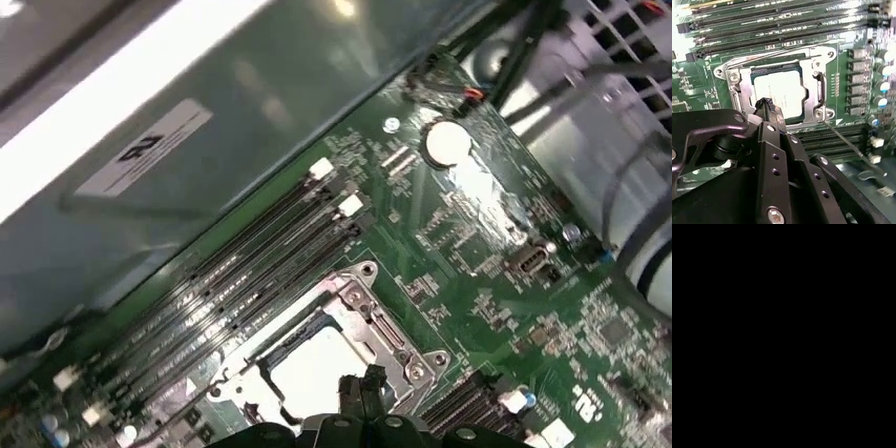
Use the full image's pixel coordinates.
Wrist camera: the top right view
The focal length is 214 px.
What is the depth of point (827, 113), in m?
0.204
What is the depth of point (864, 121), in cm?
20.9
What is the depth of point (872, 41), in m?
0.173
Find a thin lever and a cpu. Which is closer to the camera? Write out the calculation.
Thin lever: pixel (843, 138), depth ≈ 21.4 cm
Cpu: pixel (781, 91), depth ≈ 18.4 cm
Comparison: 18.4 < 21.4
Closer: cpu
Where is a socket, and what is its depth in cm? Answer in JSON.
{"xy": [819, 85], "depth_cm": 18.3}
